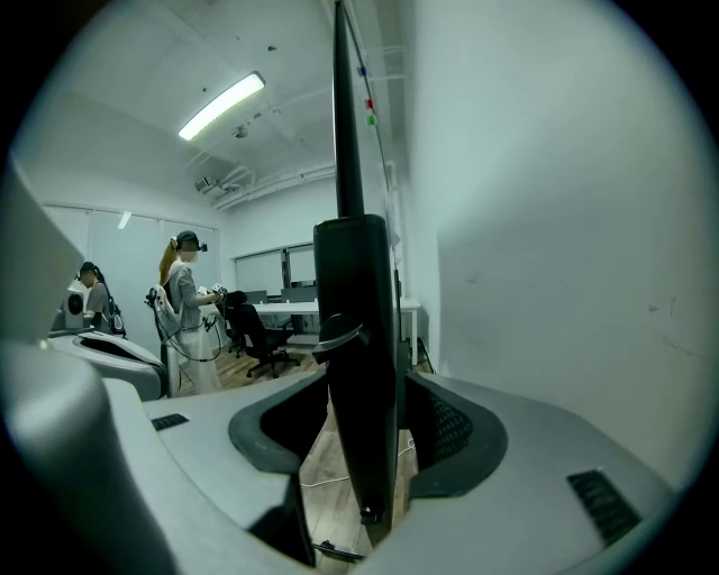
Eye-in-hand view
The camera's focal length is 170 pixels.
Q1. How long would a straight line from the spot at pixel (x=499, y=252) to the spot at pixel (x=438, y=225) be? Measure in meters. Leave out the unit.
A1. 0.87

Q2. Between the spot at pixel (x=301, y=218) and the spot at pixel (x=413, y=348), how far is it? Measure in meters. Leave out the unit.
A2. 2.75

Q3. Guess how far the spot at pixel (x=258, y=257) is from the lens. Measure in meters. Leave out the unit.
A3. 3.15

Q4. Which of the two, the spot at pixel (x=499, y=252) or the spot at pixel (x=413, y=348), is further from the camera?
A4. spot at pixel (x=413, y=348)

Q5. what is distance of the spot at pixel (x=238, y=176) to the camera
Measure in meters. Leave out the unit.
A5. 2.46

